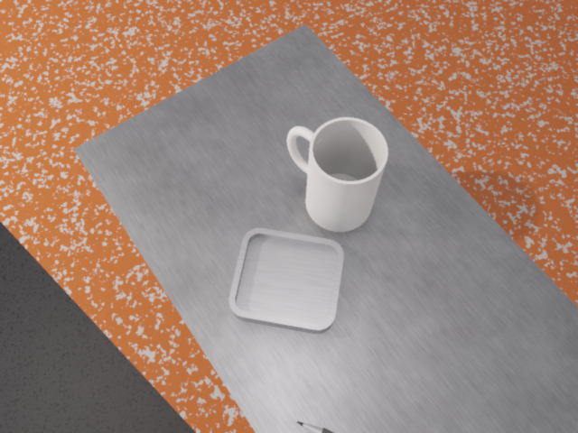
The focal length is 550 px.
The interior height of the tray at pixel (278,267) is 1.1 cm.
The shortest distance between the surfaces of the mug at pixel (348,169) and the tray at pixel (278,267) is 1.8 cm.
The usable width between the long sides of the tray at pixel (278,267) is 8.7 cm.
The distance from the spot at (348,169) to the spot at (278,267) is 13.9 cm.
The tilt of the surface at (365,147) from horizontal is 90 deg.
